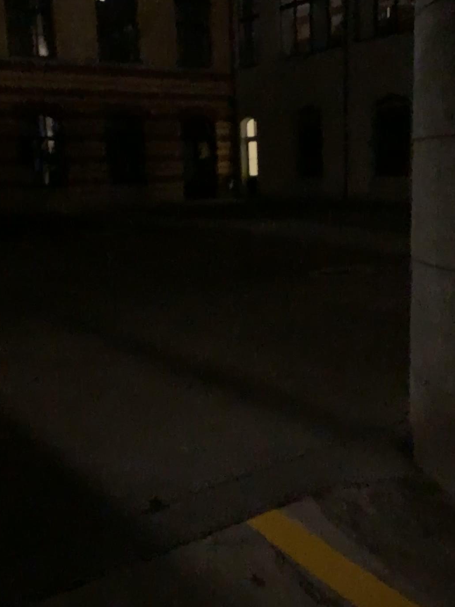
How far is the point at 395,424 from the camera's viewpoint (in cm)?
377

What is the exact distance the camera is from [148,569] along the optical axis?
251cm

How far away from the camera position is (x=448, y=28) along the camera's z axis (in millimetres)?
2593

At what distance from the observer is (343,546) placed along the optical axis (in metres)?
2.59

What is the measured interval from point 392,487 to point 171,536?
975mm

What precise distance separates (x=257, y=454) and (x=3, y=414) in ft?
5.66

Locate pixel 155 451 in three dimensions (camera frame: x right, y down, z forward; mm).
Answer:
(-362, 742, 3571)

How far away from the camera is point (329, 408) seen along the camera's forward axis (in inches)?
159

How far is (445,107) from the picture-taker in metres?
2.66

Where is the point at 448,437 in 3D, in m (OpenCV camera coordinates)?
(0.92, 0.56, 2.91)

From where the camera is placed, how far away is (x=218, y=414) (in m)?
4.05

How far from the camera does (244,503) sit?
2941 millimetres

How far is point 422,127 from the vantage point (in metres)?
2.86

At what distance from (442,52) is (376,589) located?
1955mm

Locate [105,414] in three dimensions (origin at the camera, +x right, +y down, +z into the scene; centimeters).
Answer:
(-71, 65, 418)
